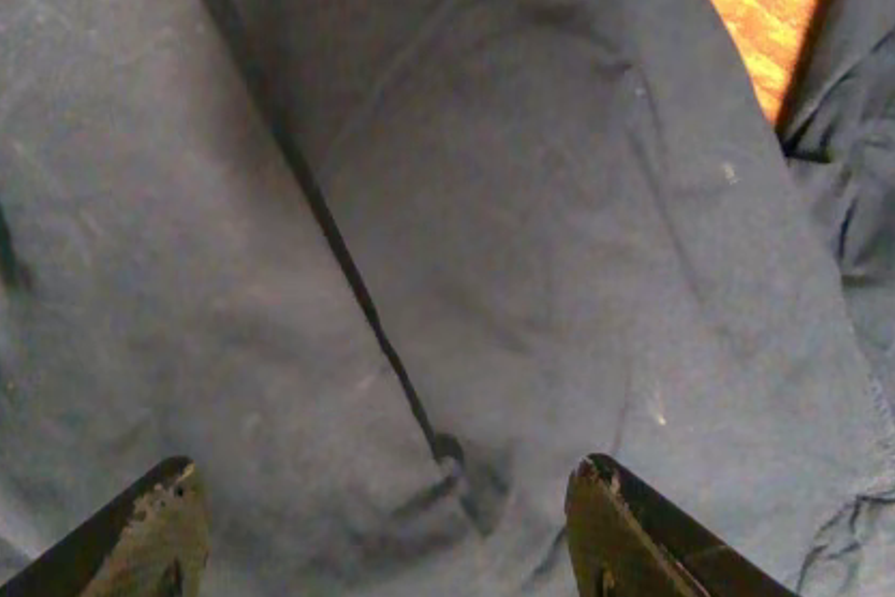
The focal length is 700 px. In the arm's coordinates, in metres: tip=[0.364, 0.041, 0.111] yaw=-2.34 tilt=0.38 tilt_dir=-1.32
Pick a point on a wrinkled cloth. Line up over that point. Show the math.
Wrinkled cloth: pixel (344, 181)
Going straight down, the gripper lands at: (306, 307)
Gap right in the image ≈ 0.011 m
Gap up in the image ≈ 0.037 m
Image right, in the arm's axes = (cos(yaw), sin(yaw)) = (cos(-2.34), sin(-2.34)) = (-0.696, -0.718)
Image up, in the arm's axes = (-sin(yaw), cos(yaw)) = (0.718, -0.696)
Move = gap right × image right + gap up × image up = 0.011 × (-0.696, -0.718) + 0.037 × (0.718, -0.696) = (0.019, -0.034) m
Target = tip + move = (0.364, 0.041) + (0.019, -0.034) = (0.383, 0.007) m
Distance to move = √(0.019² + (-0.034)²) = 0.039 m
Lined up before moving (within 0.02 m)? 0.039 ≥ 0.02, so no
